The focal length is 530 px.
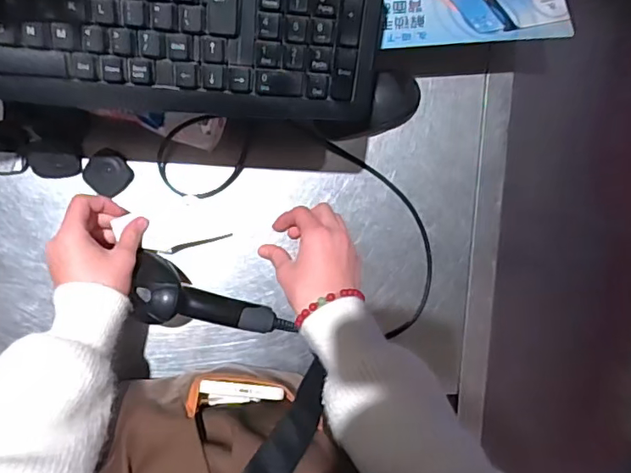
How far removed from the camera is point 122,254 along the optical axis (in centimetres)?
49.6

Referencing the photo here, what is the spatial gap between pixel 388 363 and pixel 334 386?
0.051 metres

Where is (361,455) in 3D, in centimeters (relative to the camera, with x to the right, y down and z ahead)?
(3.7, 17.6, 43.0)

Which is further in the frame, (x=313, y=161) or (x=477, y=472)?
(x=313, y=161)

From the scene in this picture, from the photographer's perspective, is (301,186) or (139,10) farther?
(301,186)

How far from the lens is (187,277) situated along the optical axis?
0.573 m

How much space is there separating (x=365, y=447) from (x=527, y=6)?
437 millimetres

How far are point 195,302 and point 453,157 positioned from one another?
315 mm

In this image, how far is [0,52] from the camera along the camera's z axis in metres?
0.360

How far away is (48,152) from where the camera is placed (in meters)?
0.534

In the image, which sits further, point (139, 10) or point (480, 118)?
point (480, 118)

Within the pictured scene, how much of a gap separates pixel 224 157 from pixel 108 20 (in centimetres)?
21.1

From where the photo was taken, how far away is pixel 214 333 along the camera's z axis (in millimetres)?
590

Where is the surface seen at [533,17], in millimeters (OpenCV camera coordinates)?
(210, -211, 515)

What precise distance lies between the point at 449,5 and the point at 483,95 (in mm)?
118

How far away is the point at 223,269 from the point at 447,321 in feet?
0.848

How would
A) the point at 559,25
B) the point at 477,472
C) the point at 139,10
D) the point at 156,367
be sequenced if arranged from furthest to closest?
the point at 156,367 → the point at 559,25 → the point at 477,472 → the point at 139,10

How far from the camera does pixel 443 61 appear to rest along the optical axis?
1.836 ft

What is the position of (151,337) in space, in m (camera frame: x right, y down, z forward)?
(-0.175, 0.108, 0.571)

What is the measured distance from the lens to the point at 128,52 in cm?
36.8

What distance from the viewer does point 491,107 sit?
1.944 feet

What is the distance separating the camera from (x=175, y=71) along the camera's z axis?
0.377 metres

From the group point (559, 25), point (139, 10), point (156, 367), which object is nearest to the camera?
point (139, 10)
